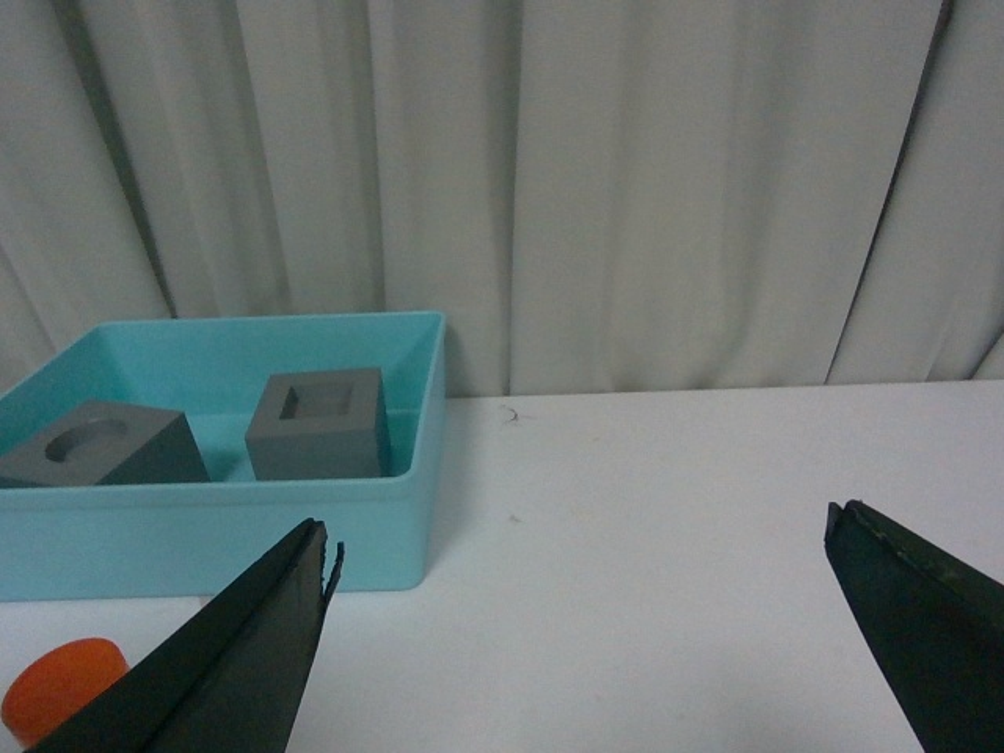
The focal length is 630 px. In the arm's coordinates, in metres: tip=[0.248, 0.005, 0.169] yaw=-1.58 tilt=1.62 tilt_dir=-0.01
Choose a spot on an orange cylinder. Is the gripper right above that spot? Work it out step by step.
Orange cylinder: at (63, 683)
Going straight down, the gripper lands: below the picture
Offset right in the picture ≈ -0.214 m
Offset up in the picture ≈ 0.107 m
Picture right, in the arm's axes = (cos(yaw), sin(yaw)) = (cos(-1.58), sin(-1.58)) = (-0.009, -1.000)
Picture up, in the arm's axes = (-sin(yaw), cos(yaw)) = (1.000, -0.009)
Move = offset right × picture right + offset up × picture up = -0.214 × (-0.009, -1.000) + 0.107 × (1.000, -0.009) = (0.109, 0.213) m
Goal = tip + move = (0.248, 0.005) + (0.109, 0.213) = (0.357, 0.218) m
Distance to move = √(0.109² + 0.213²) = 0.239 m
Lined up (within 0.02 m)? 0.239 ≥ 0.02, so no
